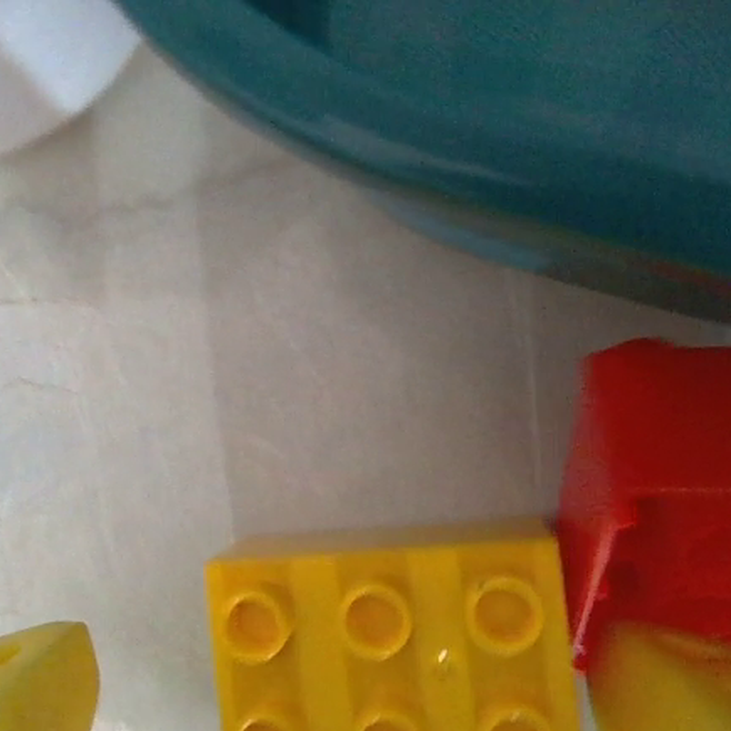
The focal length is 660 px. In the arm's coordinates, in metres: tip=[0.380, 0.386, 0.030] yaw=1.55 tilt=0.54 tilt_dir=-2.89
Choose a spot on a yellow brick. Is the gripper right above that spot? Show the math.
Yellow brick: at (392, 676)
Where the gripper would land: (340, 654)
Offset right in the picture: about 0.007 m
Offset up in the picture: about -0.001 m
Picture right, in the arm's axes = (cos(yaw), sin(yaw)) = (cos(1.55), sin(1.55)) = (0.021, 1.000)
Picture up, in the arm's axes = (-sin(yaw), cos(yaw)) = (-1.000, 0.021)
Move = offset right * picture right + offset up * picture up = 0.007 * (0.021, 1.000) + (-0.001) * (-1.000, 0.021) = (0.001, 0.007) m
Target = tip + move = (0.380, 0.386) + (0.001, 0.007) = (0.381, 0.393) m
Length of the move = sqrt(0.001^2 + 0.007^2) = 0.007 m
Lined up (within 0.02 m)? 0.007 < 0.02, so yes
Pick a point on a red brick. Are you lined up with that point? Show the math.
Red brick: at (716, 496)
Where the gripper would land: (340, 654)
Offset right in the picture: about 0.047 m
Offset up in the picture: about 0.023 m
Picture right, in the arm's axes = (cos(yaw), sin(yaw)) = (cos(1.55), sin(1.55)) = (0.021, 1.000)
Picture up, in the arm's axes = (-sin(yaw), cos(yaw)) = (-1.000, 0.021)
Move = offset right * picture right + offset up * picture up = 0.047 * (0.021, 1.000) + 0.023 * (-1.000, 0.021) = (-0.022, 0.047) m
Target = tip + move = (0.380, 0.386) + (-0.022, 0.047) = (0.358, 0.433) m
Length of the move = sqrt((-0.022)^2 + 0.047^2) = 0.052 m
Lined up (within 0.02 m)? 0.052 >= 0.02, so no
